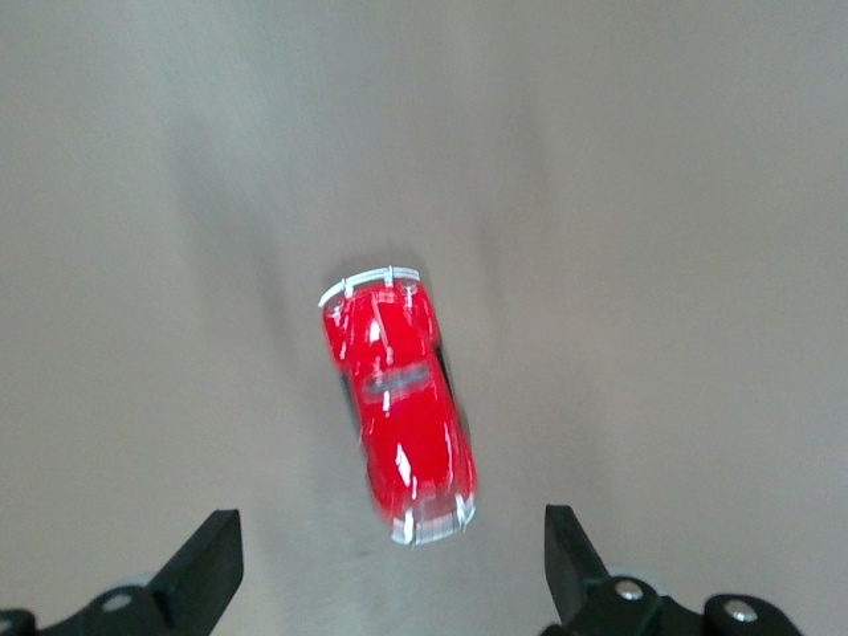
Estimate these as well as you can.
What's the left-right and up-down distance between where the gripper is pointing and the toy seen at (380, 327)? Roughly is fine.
1 centimetre to the left, 6 centimetres up
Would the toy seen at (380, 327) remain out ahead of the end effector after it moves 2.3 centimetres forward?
Yes
